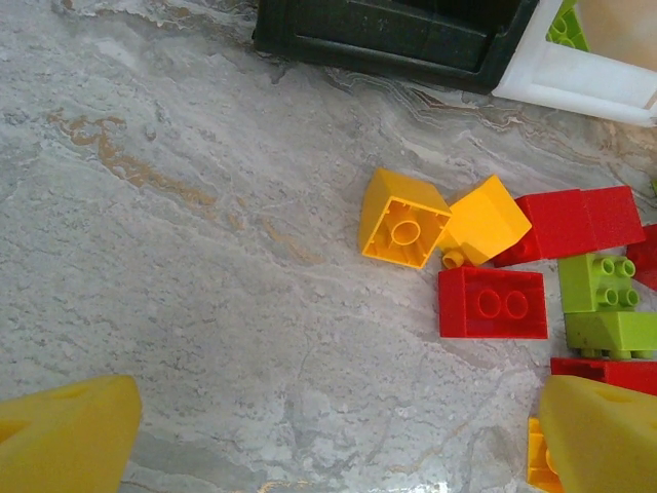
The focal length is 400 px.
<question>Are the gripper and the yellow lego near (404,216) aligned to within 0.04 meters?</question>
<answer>yep</answer>
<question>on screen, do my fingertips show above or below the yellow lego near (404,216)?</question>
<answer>below</answer>
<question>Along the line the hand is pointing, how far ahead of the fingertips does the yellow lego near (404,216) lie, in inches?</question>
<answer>4 inches</answer>
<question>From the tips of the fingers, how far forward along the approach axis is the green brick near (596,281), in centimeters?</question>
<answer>12 centimeters</answer>
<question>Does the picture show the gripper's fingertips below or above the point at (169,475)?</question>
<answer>above</answer>
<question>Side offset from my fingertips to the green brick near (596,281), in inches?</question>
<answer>right by 5 inches</answer>
